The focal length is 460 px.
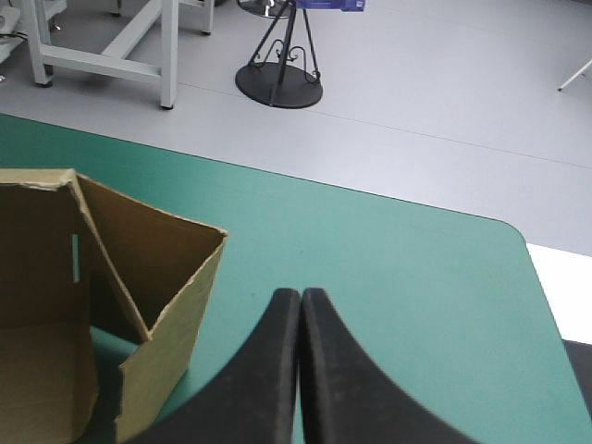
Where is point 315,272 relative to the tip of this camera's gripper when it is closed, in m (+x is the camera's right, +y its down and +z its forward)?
(0.023, 0.051, 0.406)

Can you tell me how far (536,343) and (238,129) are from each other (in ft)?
5.838

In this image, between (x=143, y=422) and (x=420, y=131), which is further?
(x=420, y=131)

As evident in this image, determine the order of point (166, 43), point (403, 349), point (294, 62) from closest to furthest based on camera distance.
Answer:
point (403, 349), point (166, 43), point (294, 62)

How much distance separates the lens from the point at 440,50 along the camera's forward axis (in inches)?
128.07

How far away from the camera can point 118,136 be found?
195.0 centimetres

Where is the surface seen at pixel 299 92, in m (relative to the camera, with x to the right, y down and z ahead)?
(0.022, -0.587, 2.471)

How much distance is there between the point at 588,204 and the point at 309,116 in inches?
54.49

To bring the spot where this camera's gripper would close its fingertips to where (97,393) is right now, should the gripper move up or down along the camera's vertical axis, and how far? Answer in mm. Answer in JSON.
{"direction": "down", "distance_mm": 124}

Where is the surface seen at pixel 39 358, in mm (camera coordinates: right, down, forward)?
(-213, 131, 383)

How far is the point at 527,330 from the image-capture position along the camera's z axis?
522 millimetres

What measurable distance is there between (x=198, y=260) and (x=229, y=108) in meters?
1.988

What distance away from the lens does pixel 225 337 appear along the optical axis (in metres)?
0.446

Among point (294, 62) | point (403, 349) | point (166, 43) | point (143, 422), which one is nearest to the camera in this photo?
point (143, 422)

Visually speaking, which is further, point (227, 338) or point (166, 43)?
point (166, 43)

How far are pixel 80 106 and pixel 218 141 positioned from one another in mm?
643

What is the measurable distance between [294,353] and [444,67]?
127.96 inches

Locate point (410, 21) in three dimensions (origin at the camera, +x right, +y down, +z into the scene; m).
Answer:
(0.896, -1.394, 3.585)

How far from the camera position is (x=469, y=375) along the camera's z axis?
46.4cm

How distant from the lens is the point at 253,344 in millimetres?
89

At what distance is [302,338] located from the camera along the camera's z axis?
0.100 metres

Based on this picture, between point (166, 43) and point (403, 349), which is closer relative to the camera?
point (403, 349)

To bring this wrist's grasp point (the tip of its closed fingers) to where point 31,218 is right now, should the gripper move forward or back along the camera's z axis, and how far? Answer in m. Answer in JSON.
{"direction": "forward", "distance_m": 0.186}

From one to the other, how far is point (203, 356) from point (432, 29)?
11.892 feet

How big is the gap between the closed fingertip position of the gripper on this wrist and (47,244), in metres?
0.276

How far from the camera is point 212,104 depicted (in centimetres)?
227.0

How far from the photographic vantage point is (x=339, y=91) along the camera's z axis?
8.449ft
